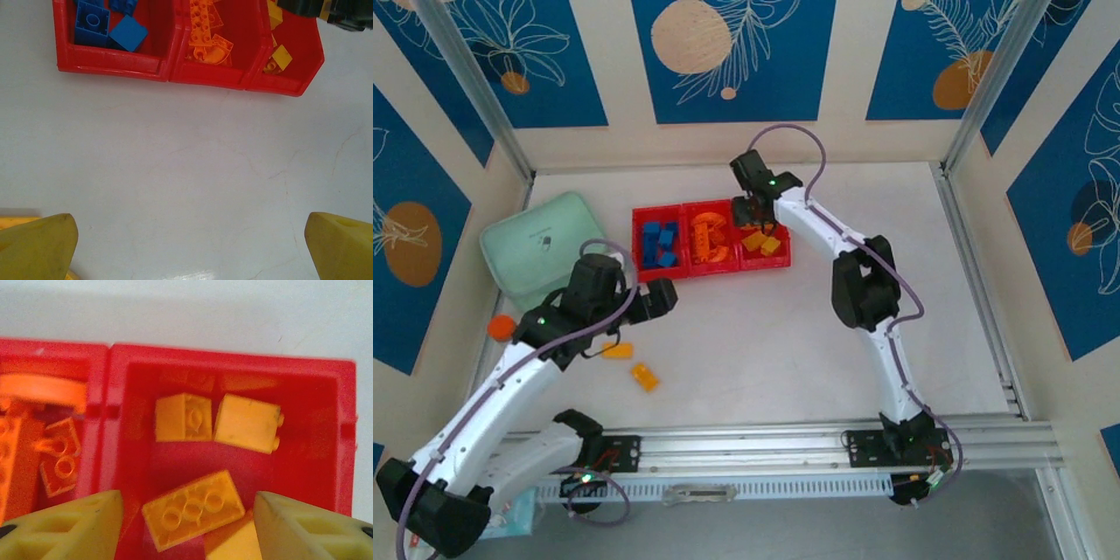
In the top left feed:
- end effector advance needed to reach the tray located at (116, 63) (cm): 18.5
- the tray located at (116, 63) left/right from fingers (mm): left: 78
